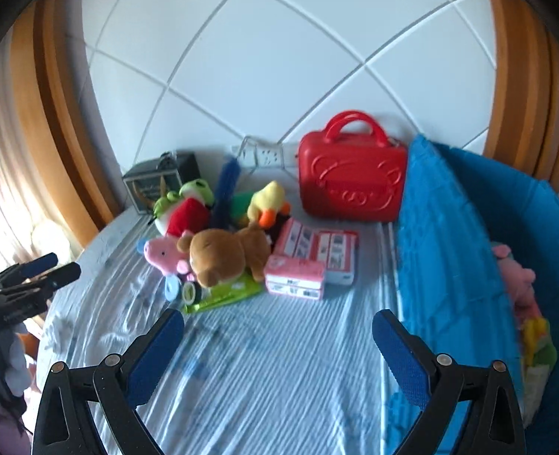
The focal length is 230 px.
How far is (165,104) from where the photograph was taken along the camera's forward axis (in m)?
0.61

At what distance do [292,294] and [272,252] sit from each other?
0.334ft

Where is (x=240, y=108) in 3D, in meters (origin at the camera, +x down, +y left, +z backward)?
(-0.360, 0.115, -0.619)

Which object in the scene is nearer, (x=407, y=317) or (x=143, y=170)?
(x=407, y=317)

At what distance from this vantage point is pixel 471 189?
1.217 feet

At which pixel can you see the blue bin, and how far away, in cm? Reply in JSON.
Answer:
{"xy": [449, 232], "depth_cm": 19.4}

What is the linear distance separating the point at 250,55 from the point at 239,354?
735 millimetres

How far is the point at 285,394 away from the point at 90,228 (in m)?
1.12

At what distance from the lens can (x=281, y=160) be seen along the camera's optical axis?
2.333 feet

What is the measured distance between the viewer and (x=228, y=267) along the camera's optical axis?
1.345 feet

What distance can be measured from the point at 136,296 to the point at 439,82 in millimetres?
1042

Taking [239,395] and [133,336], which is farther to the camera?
[133,336]

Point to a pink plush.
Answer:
[516,280]

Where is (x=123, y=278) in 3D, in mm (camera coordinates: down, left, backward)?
(141, 457, -544)

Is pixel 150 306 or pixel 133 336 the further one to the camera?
pixel 150 306

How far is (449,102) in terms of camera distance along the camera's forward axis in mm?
478

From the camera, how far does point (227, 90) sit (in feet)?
1.91

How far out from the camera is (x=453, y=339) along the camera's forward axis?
13.5 cm

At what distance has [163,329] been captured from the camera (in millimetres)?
81
